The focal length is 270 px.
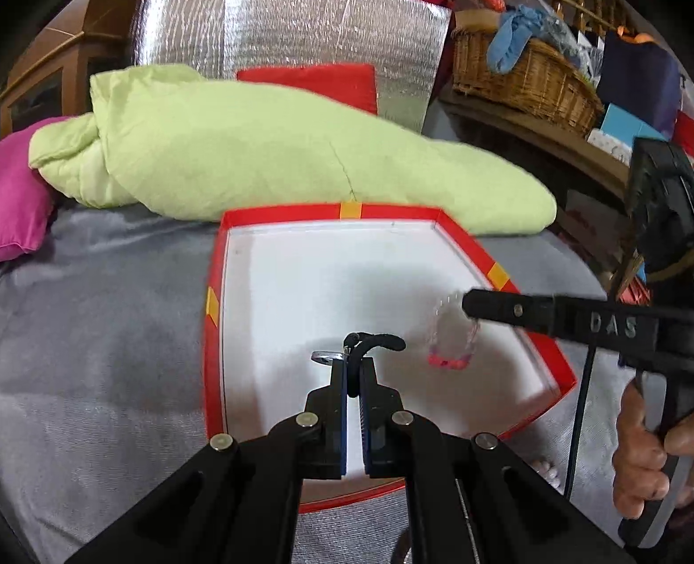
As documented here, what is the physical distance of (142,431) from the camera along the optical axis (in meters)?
0.120

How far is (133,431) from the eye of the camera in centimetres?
11.7

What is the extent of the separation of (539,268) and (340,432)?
1.381 feet

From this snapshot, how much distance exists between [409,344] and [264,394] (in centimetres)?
11.2

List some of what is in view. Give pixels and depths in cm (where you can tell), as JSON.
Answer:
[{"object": "black cord", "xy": [374, 341]}, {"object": "grey sheet", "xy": [103, 345]}, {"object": "box", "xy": [216, 274], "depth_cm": 20.0}, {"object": "bracelet", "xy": [449, 337]}, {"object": "green pillow", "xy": [258, 146], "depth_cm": 24.3}, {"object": "silver ring", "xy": [327, 355]}]

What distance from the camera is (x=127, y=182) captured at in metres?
0.205

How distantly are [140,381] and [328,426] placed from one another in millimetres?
162

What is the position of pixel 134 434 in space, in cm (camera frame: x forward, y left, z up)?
(11.6, 14.1, -9.8)

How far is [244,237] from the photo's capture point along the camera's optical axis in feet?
0.892

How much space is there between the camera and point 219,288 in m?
0.201

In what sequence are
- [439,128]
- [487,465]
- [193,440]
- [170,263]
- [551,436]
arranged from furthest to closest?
[439,128], [170,263], [551,436], [193,440], [487,465]

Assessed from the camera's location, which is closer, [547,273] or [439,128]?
[547,273]

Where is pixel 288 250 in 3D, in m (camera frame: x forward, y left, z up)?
(0.266, 0.058, 0.031)

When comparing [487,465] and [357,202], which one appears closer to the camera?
[487,465]

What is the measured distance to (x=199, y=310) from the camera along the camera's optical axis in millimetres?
205

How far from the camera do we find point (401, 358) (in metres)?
0.191

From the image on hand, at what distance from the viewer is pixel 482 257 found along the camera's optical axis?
27.5 cm

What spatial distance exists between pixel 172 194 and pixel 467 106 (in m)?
0.847
